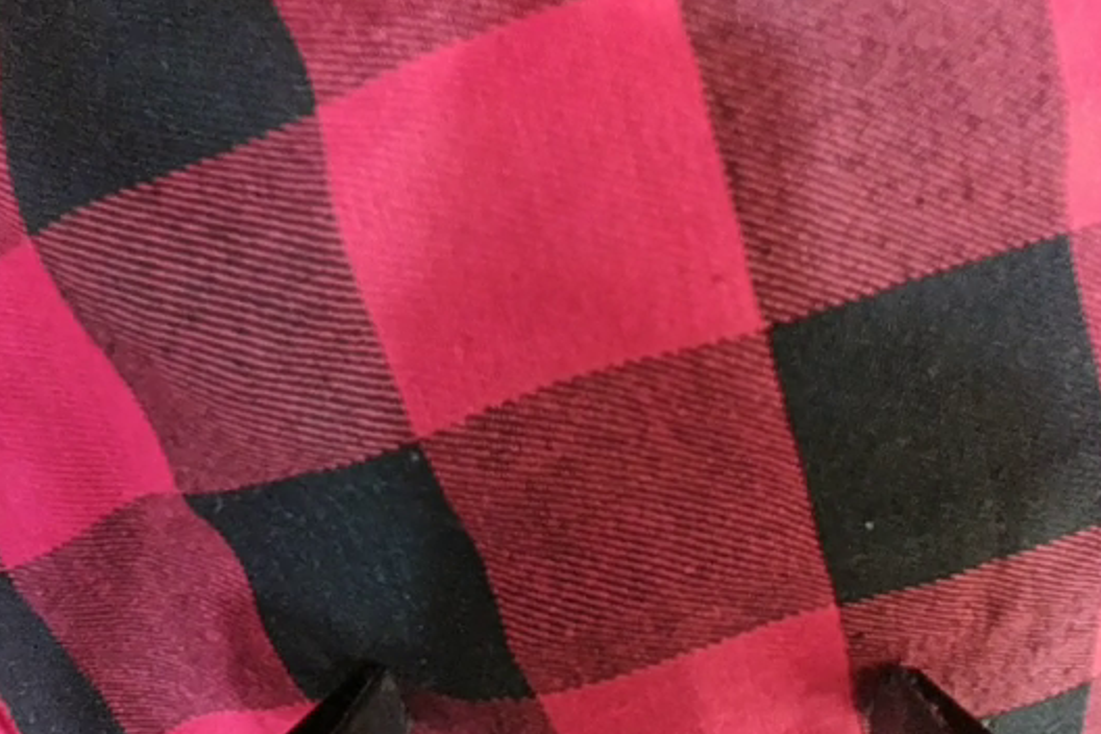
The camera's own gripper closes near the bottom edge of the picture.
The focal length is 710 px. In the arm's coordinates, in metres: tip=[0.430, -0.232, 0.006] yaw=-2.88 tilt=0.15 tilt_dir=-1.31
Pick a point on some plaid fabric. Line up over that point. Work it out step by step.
Plaid fabric: at (614, 295)
Going straight down, the gripper lands at: (638, 712)
Error right in the image: about -0.003 m
Error up in the image: about 0.061 m
Image right, in the arm's axes = (cos(yaw), sin(yaw)) = (cos(-2.88), sin(-2.88)) = (-0.966, -0.259)
Image up, in the arm's axes = (-sin(yaw), cos(yaw)) = (0.259, -0.966)
Move = error right * image right + error up * image up = -0.003 * (-0.966, -0.259) + 0.061 * (0.259, -0.966) = (0.019, -0.058) m
Target = tip + move = (0.430, -0.232) + (0.019, -0.058) = (0.449, -0.290) m
Distance to move = sqrt(0.019^2 + (-0.058)^2) = 0.061 m
Lined up before the move (within 0.02 m)? 0.061 >= 0.02, so no
